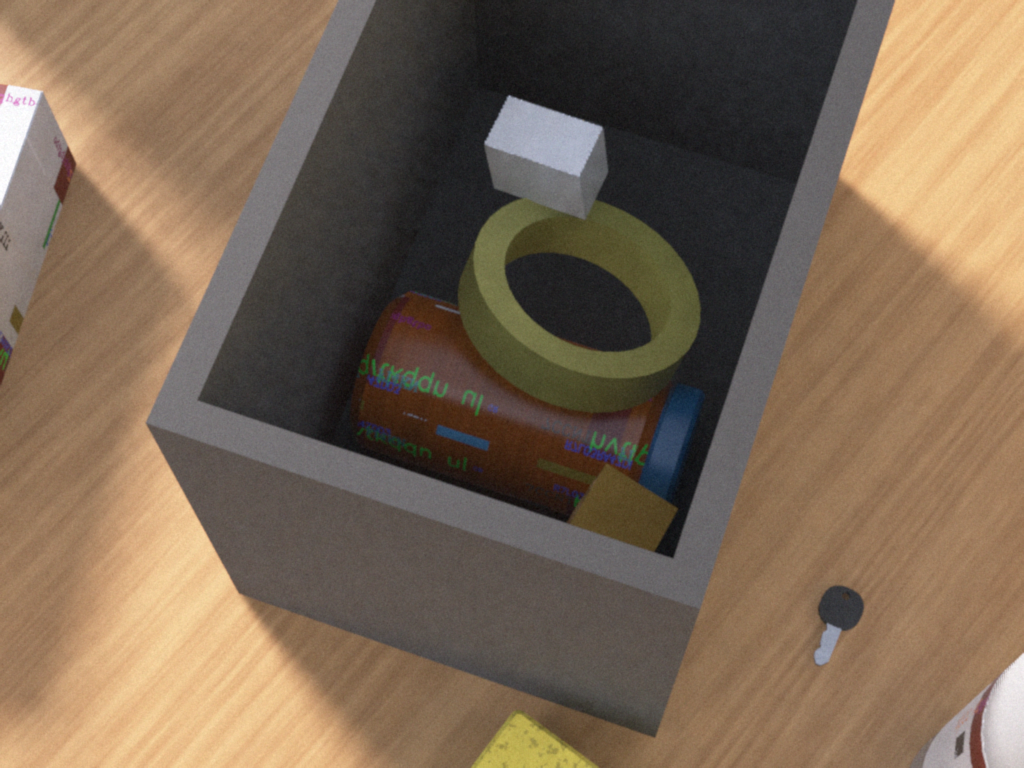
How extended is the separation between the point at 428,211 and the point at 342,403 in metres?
0.113

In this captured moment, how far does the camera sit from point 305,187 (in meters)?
0.674

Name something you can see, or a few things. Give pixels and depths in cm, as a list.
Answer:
- key [836, 618]: 81.8 cm

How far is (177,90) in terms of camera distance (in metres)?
0.928

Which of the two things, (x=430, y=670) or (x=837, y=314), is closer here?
(x=430, y=670)

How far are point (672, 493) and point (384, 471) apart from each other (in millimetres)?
206

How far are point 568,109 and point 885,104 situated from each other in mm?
162

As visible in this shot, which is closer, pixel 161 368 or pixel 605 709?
pixel 605 709

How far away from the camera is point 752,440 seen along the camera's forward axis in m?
0.620

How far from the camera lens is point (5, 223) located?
832 millimetres

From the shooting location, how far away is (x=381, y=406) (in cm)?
79.0

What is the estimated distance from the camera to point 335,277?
0.761 m

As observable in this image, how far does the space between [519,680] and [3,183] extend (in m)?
0.326

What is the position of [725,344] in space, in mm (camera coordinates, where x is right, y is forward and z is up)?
(103, 869, 19)

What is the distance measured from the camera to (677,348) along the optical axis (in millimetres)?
770

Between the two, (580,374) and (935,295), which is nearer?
(580,374)

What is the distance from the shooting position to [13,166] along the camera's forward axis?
0.831 meters

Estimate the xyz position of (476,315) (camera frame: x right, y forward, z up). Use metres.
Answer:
(-0.015, 0.761, 0.029)
